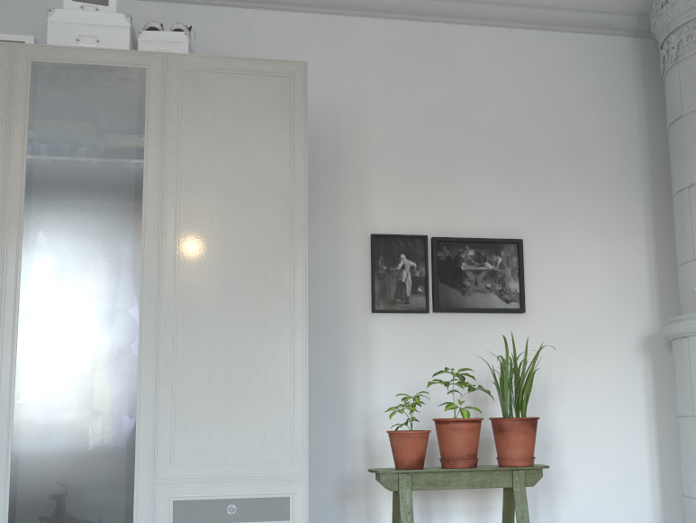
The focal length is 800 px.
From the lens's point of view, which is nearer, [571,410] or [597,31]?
[571,410]

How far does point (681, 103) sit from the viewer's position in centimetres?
332

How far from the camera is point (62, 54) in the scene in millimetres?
2672

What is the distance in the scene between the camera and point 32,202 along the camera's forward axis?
5.49 m

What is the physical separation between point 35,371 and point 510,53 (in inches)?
129

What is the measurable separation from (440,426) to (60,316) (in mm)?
3076

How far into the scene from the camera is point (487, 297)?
3490 mm

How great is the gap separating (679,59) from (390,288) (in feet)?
5.08

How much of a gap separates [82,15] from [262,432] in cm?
157

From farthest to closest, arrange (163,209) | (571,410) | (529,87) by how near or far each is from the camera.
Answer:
(529,87)
(571,410)
(163,209)

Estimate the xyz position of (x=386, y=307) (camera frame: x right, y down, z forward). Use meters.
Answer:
(0.17, 0.20, 3.42)

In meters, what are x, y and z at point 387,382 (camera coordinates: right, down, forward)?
(0.17, 0.51, 3.37)

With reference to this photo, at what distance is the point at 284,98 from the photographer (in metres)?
2.76

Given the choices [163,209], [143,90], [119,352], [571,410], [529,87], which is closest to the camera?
[163,209]

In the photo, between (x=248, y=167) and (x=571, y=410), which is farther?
(x=571, y=410)

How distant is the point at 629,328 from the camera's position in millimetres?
3575

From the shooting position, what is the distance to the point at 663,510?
3.44 meters

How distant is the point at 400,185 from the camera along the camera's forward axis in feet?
11.6

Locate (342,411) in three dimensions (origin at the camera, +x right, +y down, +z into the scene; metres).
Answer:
(-0.02, 0.63, 3.32)

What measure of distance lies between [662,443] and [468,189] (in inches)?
56.2

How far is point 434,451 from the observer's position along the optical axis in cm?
334

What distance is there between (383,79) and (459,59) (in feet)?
1.24

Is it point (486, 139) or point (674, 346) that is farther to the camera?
point (486, 139)
